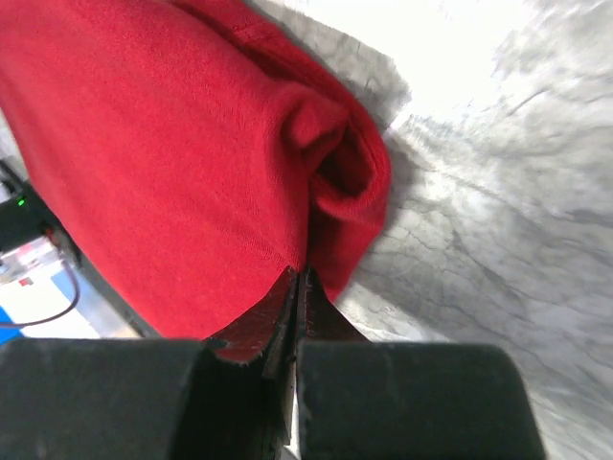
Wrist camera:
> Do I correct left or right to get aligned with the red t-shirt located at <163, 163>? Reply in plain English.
To bring the tool in line with the red t-shirt located at <163, 163>, nudge it left.
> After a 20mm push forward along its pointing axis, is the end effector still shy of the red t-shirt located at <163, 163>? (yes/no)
yes
